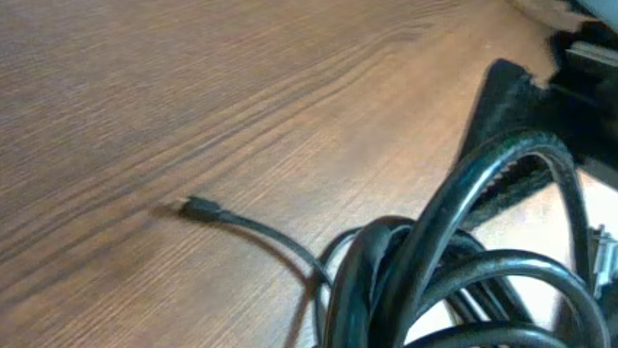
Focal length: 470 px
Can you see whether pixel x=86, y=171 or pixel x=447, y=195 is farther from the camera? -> It would be pixel x=86, y=171.
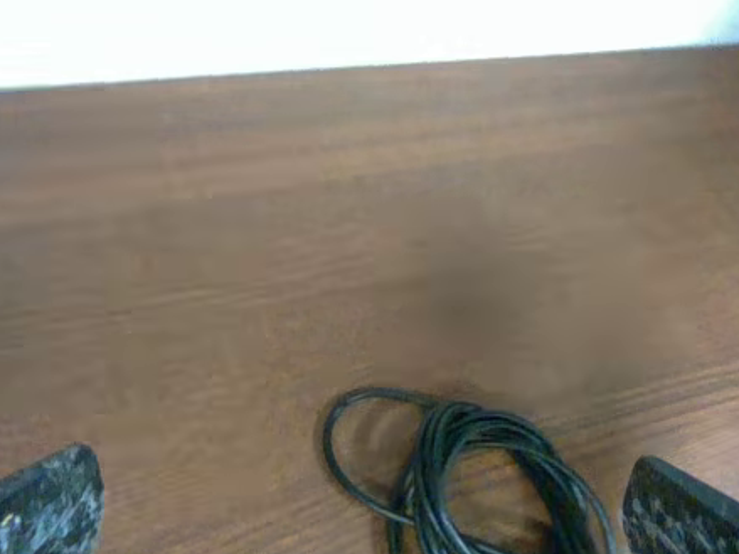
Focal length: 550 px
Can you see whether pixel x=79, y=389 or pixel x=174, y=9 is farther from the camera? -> It would be pixel x=174, y=9.
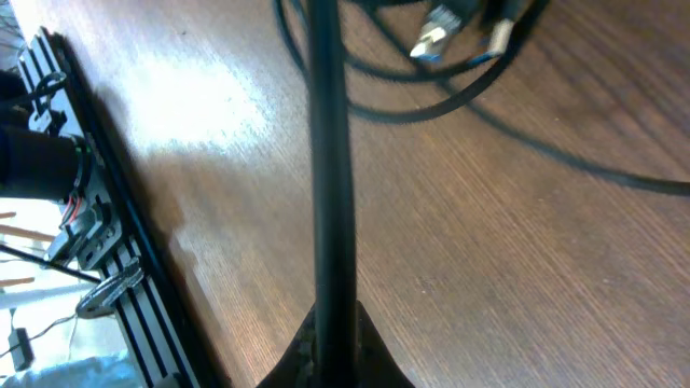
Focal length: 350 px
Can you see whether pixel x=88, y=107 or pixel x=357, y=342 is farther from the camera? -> It would be pixel x=88, y=107.
